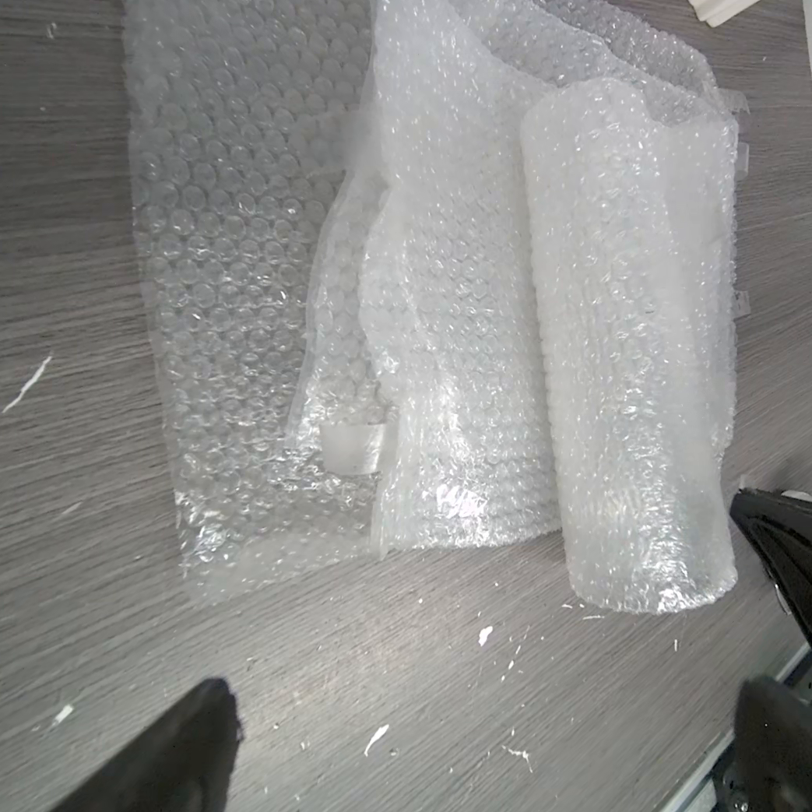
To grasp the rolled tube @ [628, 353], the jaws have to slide right.
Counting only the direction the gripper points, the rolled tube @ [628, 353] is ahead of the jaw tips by 0.192 meters.
